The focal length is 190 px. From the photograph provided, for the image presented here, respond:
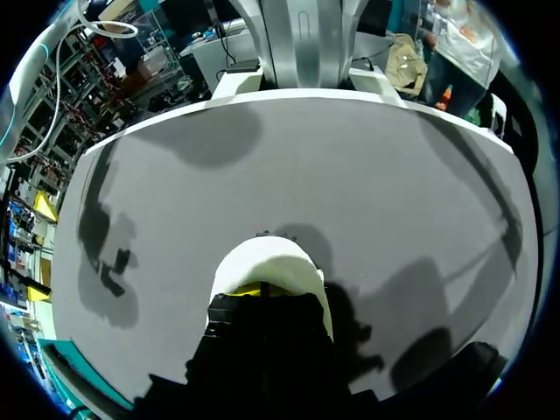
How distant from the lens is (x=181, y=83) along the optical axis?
4.836 ft

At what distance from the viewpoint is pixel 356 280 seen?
16.7 cm

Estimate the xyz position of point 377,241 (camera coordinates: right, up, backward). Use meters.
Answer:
(0.112, -0.035, -0.177)

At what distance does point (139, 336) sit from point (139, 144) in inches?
14.54

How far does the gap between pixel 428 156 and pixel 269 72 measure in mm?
588

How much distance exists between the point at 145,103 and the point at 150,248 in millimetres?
2758

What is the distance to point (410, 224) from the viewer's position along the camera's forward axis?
0.176 m

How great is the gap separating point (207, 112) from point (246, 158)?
0.511ft

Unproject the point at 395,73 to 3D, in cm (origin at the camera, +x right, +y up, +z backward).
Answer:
(93.0, 104.1, -89.9)

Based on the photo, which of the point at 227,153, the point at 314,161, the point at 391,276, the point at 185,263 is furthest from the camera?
the point at 227,153

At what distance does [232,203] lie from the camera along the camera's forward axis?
21.9cm

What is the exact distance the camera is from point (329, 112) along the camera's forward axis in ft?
0.838

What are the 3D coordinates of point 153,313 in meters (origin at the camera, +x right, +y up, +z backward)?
(-0.160, -0.139, -0.179)

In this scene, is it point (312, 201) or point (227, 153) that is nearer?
point (312, 201)

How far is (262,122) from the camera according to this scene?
0.265 m

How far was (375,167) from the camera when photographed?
8.23 inches

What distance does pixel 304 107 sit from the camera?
0.266 meters

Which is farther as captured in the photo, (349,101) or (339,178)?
(349,101)

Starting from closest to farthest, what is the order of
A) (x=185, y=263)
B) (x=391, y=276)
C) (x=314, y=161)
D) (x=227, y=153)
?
(x=391, y=276) < (x=185, y=263) < (x=314, y=161) < (x=227, y=153)

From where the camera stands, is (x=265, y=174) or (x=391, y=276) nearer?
(x=391, y=276)

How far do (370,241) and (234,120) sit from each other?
0.265 meters

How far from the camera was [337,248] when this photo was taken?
0.183 meters

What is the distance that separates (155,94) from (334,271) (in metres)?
2.919
